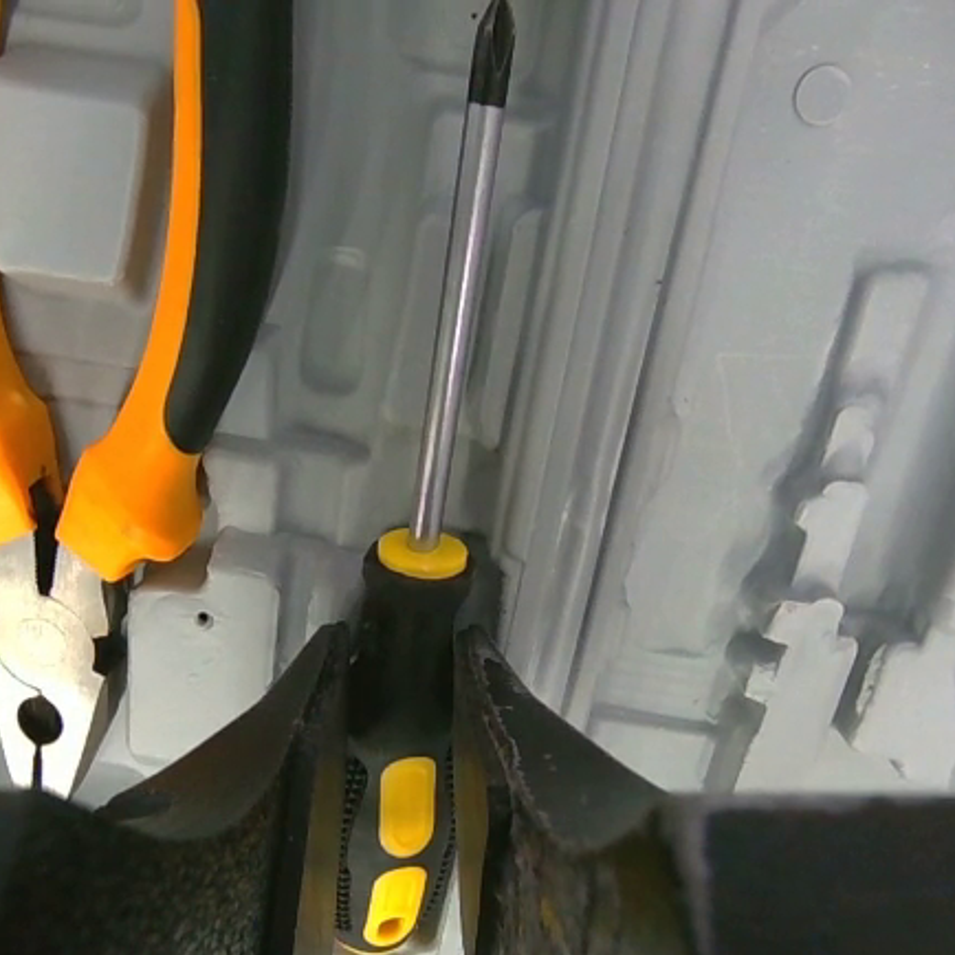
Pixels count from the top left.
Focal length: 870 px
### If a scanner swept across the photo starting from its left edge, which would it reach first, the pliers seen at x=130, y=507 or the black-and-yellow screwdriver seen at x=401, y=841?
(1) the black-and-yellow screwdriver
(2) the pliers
(2)

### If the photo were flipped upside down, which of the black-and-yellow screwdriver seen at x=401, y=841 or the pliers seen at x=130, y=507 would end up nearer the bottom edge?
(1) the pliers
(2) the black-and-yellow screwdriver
(1)

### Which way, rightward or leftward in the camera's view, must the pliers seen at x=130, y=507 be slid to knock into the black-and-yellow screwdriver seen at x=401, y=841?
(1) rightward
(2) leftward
(1)

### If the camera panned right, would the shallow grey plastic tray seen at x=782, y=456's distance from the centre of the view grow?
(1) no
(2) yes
(1)

